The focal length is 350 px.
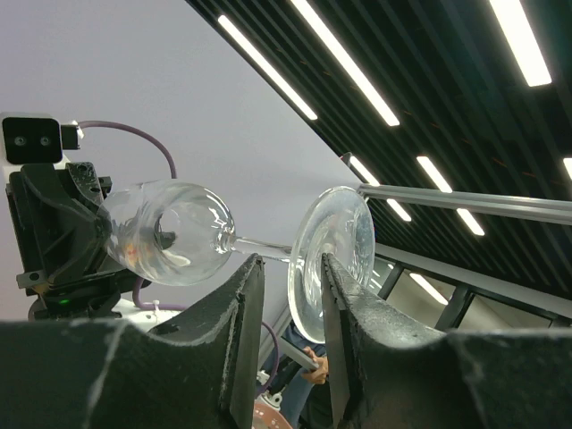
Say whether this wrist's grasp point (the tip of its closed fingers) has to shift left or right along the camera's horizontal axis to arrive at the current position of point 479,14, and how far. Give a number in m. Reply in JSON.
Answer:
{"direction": "right", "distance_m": 0.911}

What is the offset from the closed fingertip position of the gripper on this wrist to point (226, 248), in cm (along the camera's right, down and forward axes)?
(-3.8, 0.0, 5.3)

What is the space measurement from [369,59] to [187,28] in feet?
6.01

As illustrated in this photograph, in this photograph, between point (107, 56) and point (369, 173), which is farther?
point (369, 173)

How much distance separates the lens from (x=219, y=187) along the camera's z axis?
82.9cm

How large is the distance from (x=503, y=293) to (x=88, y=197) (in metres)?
4.21

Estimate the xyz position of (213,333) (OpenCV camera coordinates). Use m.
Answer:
(-0.015, 0.023, 0.066)

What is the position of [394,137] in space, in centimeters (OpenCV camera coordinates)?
(84.6, -63.3, 283.2)

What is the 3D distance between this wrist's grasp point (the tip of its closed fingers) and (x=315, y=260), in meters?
0.01

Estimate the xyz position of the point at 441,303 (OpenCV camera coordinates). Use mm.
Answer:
(1767, 1037, 4075)

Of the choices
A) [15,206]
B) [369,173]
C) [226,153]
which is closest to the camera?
[15,206]

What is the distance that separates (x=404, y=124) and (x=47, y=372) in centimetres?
283.1

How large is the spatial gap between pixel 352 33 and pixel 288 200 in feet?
5.58

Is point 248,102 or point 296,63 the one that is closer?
point 248,102

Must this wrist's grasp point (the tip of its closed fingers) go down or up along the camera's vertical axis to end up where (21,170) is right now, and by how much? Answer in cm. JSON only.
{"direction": "up", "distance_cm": 5.5}

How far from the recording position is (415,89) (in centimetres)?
224.1

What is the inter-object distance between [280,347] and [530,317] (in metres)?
3.33

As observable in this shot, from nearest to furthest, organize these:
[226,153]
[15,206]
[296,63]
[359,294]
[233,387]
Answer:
[233,387]
[359,294]
[15,206]
[226,153]
[296,63]

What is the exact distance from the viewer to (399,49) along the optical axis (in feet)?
6.83

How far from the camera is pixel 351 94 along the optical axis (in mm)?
2690

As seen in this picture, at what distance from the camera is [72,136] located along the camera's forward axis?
323 millimetres

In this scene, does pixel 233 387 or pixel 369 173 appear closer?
pixel 233 387

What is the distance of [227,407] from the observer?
0.225 ft

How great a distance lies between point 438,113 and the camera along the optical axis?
234.9 centimetres

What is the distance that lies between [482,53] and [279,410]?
6.551 feet

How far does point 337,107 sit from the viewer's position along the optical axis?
2970 mm

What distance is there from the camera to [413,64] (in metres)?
2.14
